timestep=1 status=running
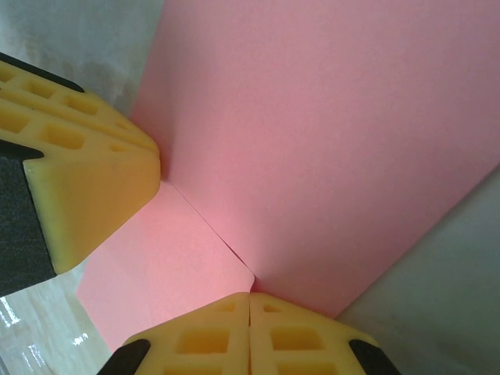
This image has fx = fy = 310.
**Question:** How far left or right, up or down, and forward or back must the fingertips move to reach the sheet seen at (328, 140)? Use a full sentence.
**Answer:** To land the fingertips on the sheet seen at (328, 140), translate the gripper 0.017 meters right, 0.052 meters up and 0.001 meters back.

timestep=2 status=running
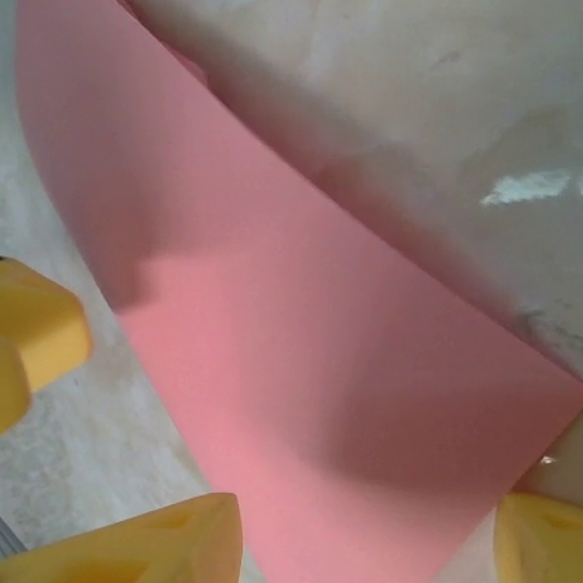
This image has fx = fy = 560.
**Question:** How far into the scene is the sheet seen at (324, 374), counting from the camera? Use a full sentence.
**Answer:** The sheet seen at (324, 374) has a depth from the camera of 0.113 meters.

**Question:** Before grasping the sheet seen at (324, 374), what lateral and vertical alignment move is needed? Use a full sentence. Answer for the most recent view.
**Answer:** The alignment correction needed for the sheet seen at (324, 374) in the gripper's frame is 0.009 meters left and 0.011 meters up.

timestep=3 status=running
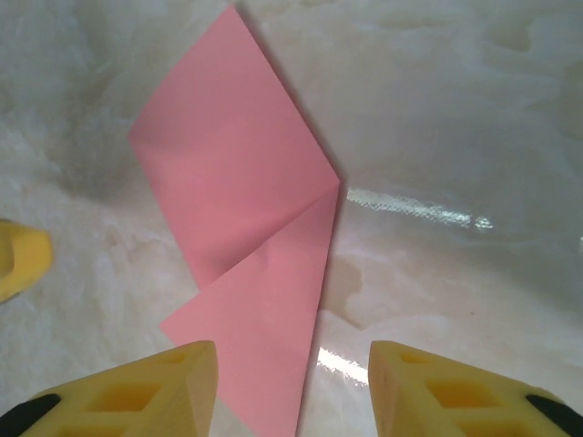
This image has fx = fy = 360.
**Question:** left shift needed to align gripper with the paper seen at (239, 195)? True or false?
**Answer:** true

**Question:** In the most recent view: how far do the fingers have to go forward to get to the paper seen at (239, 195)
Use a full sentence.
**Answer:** Depth-wise, along the approach, the paper seen at (239, 195) lies in front of the fingers by 0.090 meters.

